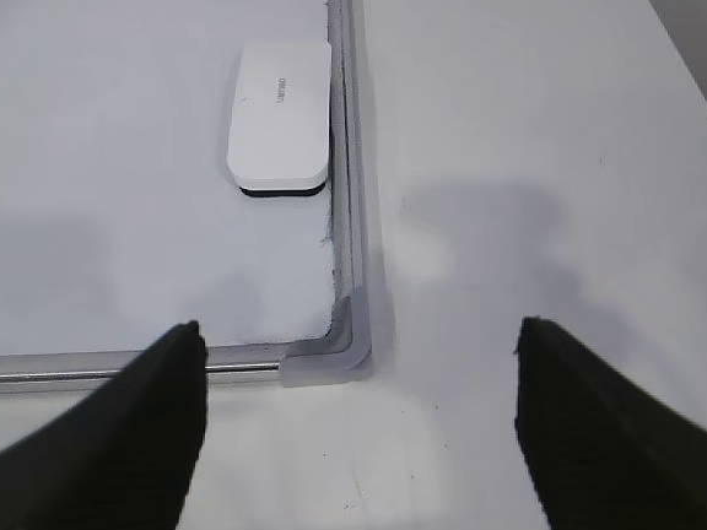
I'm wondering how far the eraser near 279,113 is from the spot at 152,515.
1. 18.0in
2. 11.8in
2.
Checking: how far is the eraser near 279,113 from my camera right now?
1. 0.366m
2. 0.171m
1.
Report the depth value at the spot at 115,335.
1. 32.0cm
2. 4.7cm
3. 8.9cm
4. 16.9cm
1.
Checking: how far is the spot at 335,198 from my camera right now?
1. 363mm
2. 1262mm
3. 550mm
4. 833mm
1.
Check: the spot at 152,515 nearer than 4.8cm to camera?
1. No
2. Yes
1.
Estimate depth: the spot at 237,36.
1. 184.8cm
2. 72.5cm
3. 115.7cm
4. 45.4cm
4.
